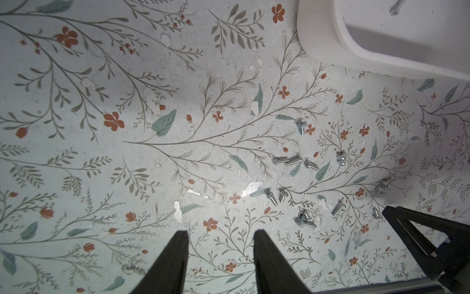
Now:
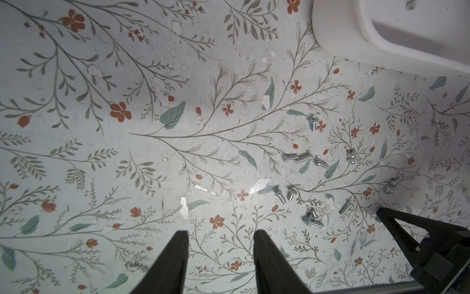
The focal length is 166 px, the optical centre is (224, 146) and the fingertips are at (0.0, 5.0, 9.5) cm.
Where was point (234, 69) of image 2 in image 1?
[222, 77]
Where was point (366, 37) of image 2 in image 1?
[345, 46]
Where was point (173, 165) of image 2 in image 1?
[166, 171]
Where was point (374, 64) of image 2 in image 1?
[360, 69]
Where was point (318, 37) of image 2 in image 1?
[303, 44]
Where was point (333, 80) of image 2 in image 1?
[321, 84]
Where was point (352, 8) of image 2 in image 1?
[330, 21]
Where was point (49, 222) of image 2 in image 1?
[47, 228]
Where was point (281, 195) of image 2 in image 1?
[272, 197]
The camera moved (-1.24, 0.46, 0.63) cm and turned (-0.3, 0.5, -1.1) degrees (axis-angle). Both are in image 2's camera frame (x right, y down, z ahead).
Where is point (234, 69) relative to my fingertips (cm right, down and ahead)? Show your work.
In image 1: (222, 77)
Lens distortion: small
Corrected for the turn = (222, 77) rotated by (0.3, -0.5, 1.1) degrees = (222, 76)
Shift in x = 222 - 234 = -12 px
Pixels from centre = 222 - 224 = -2 px
Depth = (focal length * move right - pixels from centre * move ahead) / shift = (166 * (-1.24) - (-2) * 0.63) / (-12) = (-205.84 - (-1.26)) / (-12) = -204.58 / (-12) = 17.0 cm
Right of the camera ≈ 1.0 cm
Down from the camera ≈ -7.4 cm
From the fingertips = (right, down, depth) - fingertips = (1.0, -7.4, 17.0) - (0.0, 5.0, 9.5) = (1.0, -12.4, 7.5) cm
Between the fingers? no
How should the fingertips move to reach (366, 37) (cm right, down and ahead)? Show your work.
In image 1: (345, 46)
Lens distortion: small
Corrected for the turn = (345, 46) rotated by (0.3, -0.5, 1.1) degrees = (345, 48)
Shift in x = 345 - 366 = -21 px
Pixels from centre = 345 - 224 = 121 px
Depth = (focal length * move right - pixels from centre * move ahead) / shift = (166 * (-1.24) - 121 * 0.63) / (-21) = (-205.84 - 76.23) / (-21) = -282.07 / (-21) = 13.4 cm
Right of the camera ≈ 11.5 cm
Down from the camera ≈ -8.3 cm
From the fingertips = (right, down, depth) - fingertips = (11.5, -8.3, 13.4) - (0.0, 5.0, 9.5) = (11.5, -13.3, 3.9) cm
Between the fingers? no
